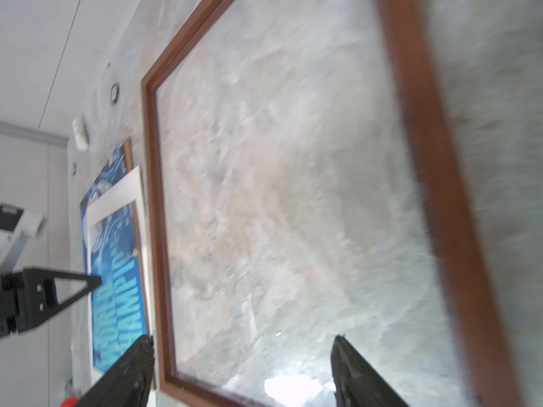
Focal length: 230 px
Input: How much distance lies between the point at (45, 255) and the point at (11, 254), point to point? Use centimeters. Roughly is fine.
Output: 55cm
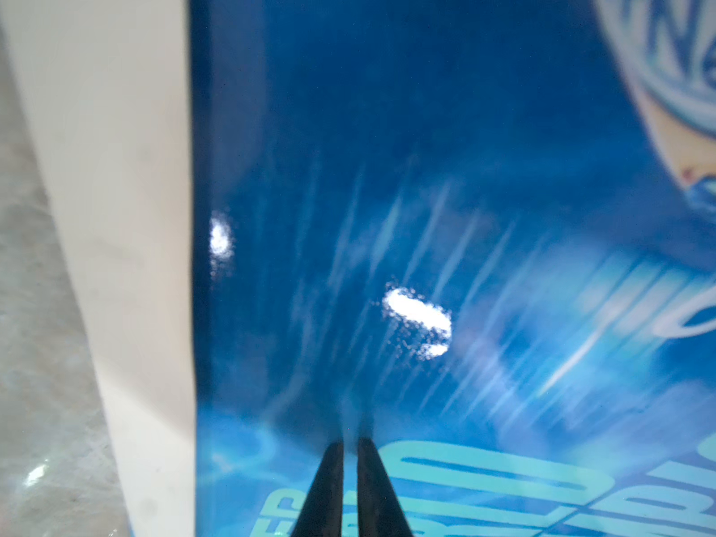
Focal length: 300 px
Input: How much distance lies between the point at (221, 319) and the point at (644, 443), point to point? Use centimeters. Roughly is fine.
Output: 14cm
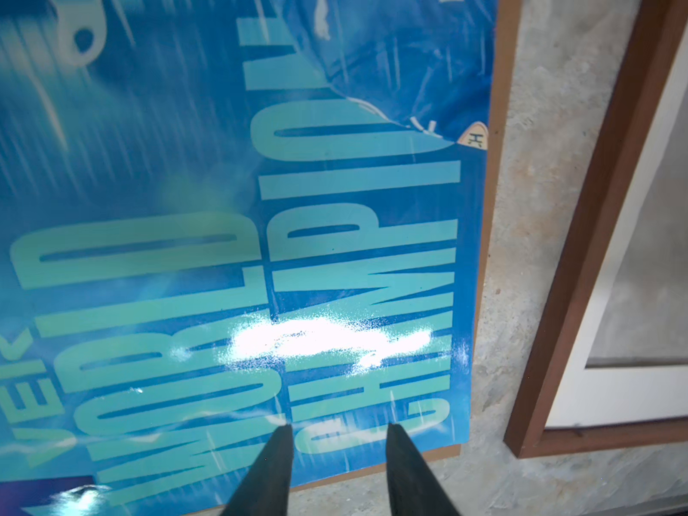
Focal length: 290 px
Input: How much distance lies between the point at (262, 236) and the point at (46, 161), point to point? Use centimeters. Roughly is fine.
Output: 9cm
